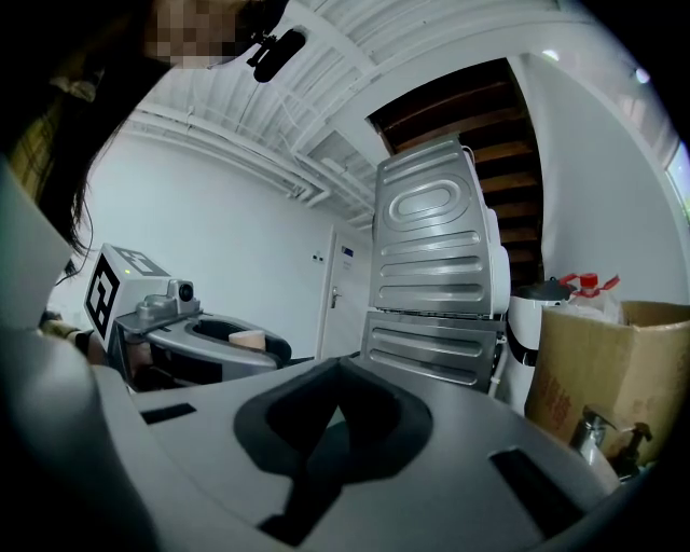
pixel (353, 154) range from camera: 1.6 m
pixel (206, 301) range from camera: 1.3 m
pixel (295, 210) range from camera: 2.0 m
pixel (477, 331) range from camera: 0.4 m
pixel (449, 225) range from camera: 0.5 m
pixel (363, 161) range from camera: 1.7 m
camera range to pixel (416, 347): 0.5 m
